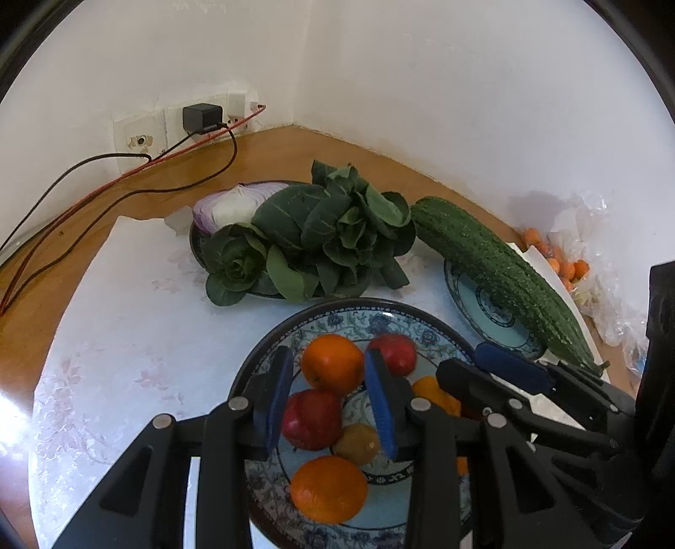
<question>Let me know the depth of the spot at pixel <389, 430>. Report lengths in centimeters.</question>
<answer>7</answer>
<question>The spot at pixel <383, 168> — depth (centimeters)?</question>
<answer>43</answer>
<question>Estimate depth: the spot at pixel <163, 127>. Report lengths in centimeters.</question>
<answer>29</answer>
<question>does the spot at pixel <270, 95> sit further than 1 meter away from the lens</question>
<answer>No</answer>
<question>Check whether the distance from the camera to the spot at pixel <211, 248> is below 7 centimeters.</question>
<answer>No</answer>
